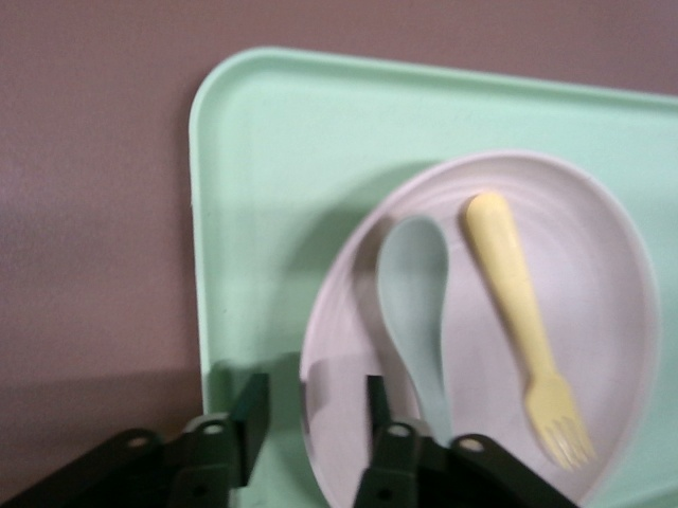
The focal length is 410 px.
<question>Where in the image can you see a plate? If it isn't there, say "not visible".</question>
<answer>614,287</answer>
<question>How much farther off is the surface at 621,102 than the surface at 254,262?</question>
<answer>6.5 centimeters.</answer>
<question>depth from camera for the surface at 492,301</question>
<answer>20.4 centimeters.</answer>
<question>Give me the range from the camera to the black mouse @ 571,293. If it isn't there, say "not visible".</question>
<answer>not visible</answer>
